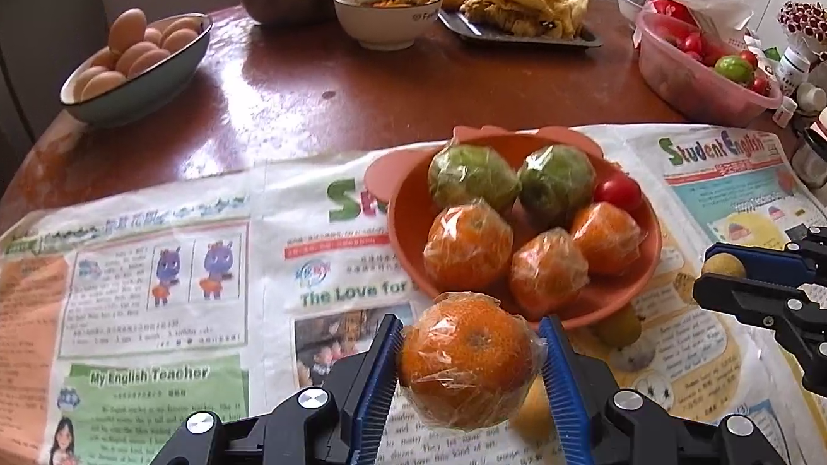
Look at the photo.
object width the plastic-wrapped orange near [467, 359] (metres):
0.039
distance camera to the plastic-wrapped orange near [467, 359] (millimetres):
96
